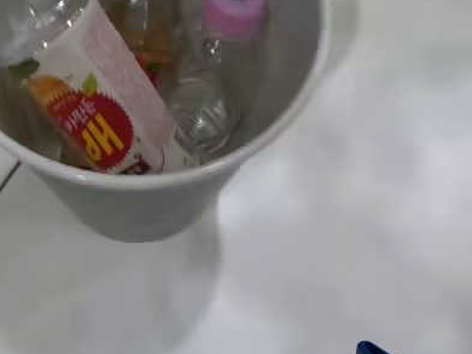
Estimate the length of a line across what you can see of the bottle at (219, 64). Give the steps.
True size: about 4.7 cm
Opposite edges: (186, 52), (253, 77)
Apparent size = sqrt((253 - 186)^2 + (77 - 52)^2) = 72 px
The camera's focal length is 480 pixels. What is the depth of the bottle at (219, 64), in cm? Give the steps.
Distance = focal length * true size / apparent size = 480 * 4.7 / 72 = 31.3 cm
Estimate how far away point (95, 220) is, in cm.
36.6
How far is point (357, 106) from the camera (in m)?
0.495
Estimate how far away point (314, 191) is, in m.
0.468
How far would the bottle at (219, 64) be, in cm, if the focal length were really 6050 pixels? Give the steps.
Distance = focal length * true size / apparent size = 6050 * 4.7 / 72 = 394.9 cm
